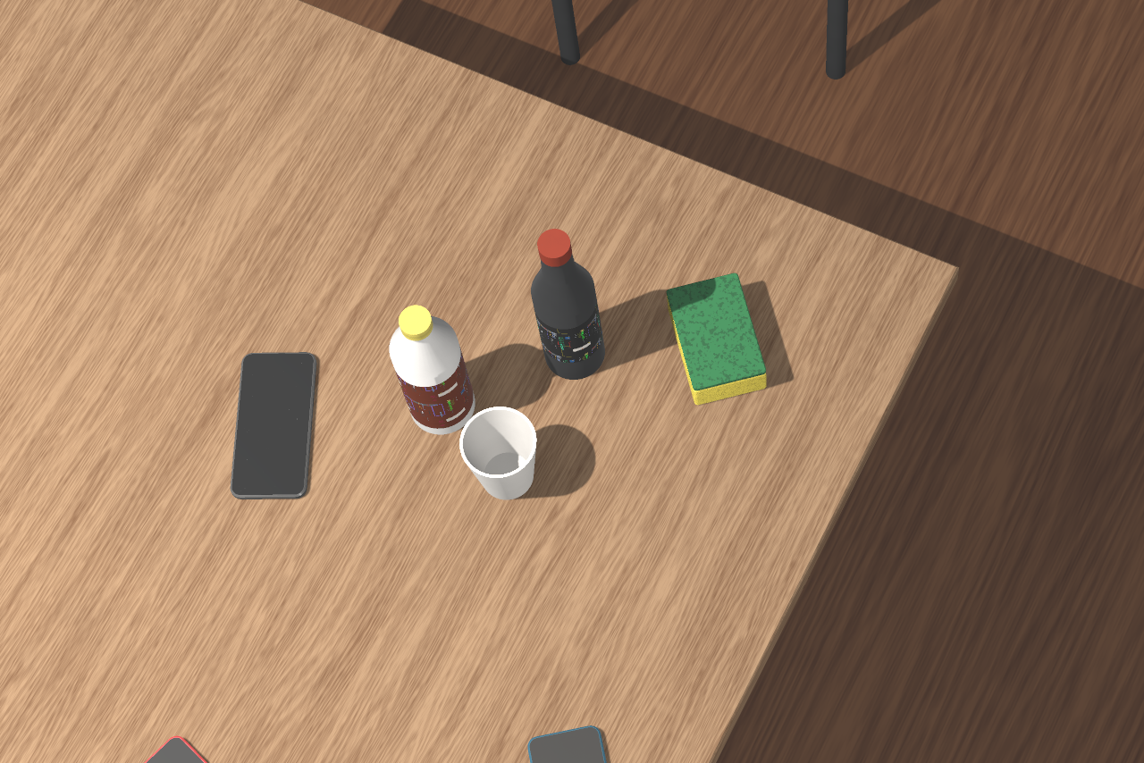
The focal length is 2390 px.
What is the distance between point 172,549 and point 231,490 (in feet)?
0.262

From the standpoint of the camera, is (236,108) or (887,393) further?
(236,108)

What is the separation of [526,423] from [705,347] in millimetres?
195

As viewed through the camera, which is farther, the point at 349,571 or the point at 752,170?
the point at 752,170

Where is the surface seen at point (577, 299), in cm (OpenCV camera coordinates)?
(0.5, -7.6, 221.2)

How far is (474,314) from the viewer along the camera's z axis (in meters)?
2.387

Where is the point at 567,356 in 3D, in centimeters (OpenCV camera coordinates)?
(-0.4, -2.4, 229.8)

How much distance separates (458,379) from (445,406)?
36 mm

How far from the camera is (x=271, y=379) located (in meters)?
2.367

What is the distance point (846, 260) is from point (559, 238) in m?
0.363

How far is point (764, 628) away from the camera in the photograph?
7.305 ft

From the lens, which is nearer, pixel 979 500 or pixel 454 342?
pixel 454 342

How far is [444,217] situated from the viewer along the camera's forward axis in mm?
2435

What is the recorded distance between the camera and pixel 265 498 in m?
2.320

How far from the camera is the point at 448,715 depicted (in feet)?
7.275

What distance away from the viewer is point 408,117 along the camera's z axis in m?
2.488

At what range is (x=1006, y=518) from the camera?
3.096 metres
